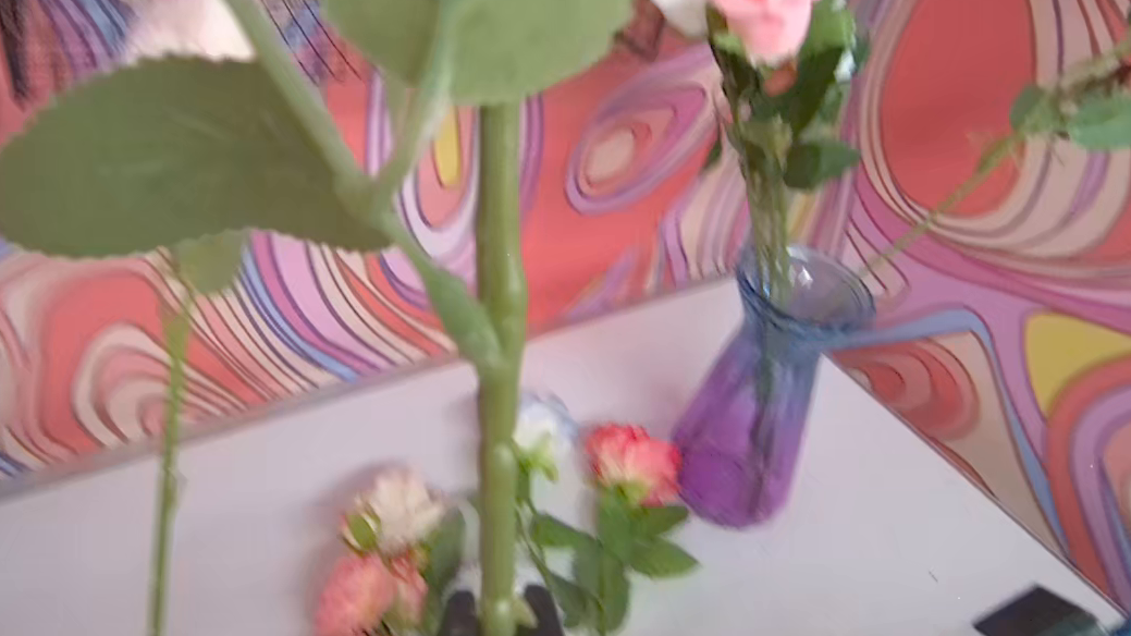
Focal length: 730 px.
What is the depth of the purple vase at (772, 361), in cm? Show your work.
Real span ≈ 23.4 cm
Endpoints: (700, 515), (823, 254)
Span in pixels = √((823 − 700)² + (515 − 254)²) = 289 px
Distance = focal length × real span ÷ span in pixels = 730 × 23.4 ÷ 289 = 59.1 cm
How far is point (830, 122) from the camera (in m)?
0.458
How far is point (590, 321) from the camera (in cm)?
85.7
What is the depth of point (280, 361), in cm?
69.8
